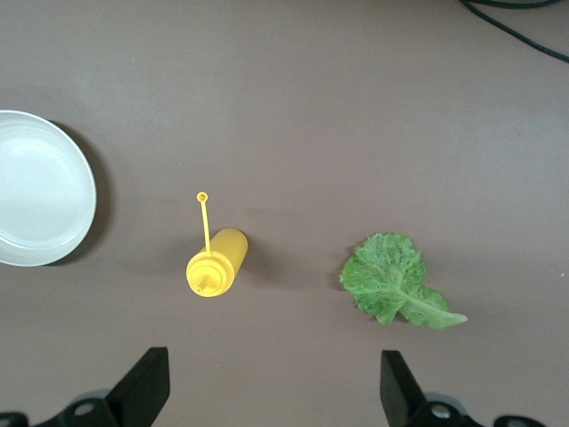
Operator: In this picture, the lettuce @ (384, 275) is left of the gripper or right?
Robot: Right
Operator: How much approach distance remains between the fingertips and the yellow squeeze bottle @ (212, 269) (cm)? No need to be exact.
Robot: 18 cm
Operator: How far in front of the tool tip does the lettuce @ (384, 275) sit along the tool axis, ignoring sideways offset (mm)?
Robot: 316 mm
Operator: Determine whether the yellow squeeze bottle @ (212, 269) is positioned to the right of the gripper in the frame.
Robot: No
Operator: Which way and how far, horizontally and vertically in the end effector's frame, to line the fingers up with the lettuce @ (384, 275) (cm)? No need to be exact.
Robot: Right 12 cm / down 4 cm
